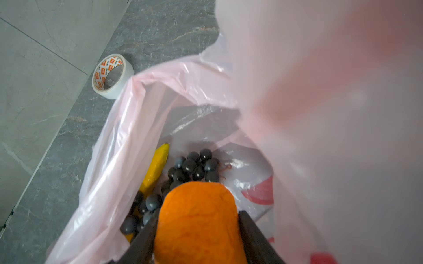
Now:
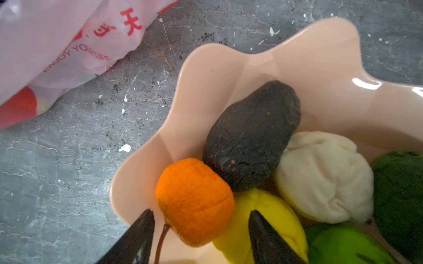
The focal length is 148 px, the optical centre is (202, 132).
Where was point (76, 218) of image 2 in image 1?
out of view
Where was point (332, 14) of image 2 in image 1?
out of view
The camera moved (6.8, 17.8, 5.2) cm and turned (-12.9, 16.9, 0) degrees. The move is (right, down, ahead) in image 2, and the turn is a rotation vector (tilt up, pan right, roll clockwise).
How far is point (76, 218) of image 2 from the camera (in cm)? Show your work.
Same point in image 1: out of view, so can't triangulate
Depth by eye ≈ 16.0 cm
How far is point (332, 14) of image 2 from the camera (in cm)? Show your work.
Same point in image 1: out of view, so can't triangulate
Depth by eye ≈ 17.2 cm
